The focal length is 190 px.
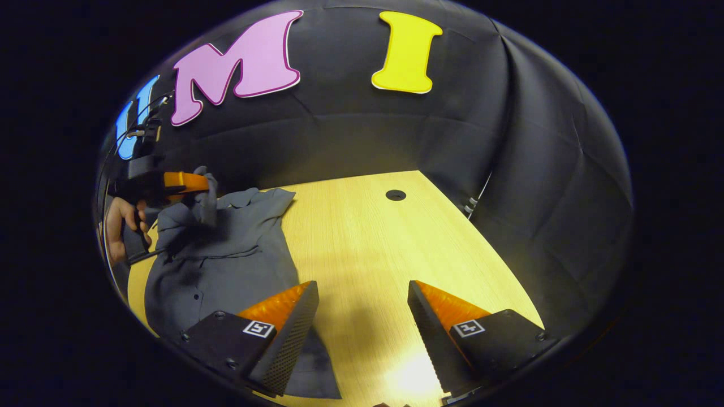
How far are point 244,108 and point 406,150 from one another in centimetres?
46.5

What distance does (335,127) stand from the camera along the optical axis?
401 mm

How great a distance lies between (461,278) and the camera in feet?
0.82

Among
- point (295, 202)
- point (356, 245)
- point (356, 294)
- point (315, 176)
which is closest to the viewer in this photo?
point (356, 294)

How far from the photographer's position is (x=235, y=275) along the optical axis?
251 millimetres

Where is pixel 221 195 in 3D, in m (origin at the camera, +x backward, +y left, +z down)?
(-0.476, 0.480, -0.048)

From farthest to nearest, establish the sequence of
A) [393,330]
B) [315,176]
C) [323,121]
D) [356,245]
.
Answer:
[315,176], [323,121], [356,245], [393,330]

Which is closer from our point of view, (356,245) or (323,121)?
(356,245)

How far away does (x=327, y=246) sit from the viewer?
32.6 centimetres

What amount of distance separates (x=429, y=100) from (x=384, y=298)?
1.695ft

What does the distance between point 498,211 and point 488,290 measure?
477 mm

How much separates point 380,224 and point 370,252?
0.278 feet

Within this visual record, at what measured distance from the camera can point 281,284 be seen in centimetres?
24.7

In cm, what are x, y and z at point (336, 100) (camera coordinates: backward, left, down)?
(-34.0, 6.1, -27.7)

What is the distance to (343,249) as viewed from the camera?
0.32m

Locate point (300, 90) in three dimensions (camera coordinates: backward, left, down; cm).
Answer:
(-29.6, 13.6, -28.8)

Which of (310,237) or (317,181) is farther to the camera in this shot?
(317,181)

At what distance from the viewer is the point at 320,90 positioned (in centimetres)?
31.0

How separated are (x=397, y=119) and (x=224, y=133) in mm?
448

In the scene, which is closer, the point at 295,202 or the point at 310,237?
the point at 310,237

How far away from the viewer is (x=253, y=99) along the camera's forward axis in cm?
27.4

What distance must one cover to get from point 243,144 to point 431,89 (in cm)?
50.9

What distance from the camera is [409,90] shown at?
344 millimetres
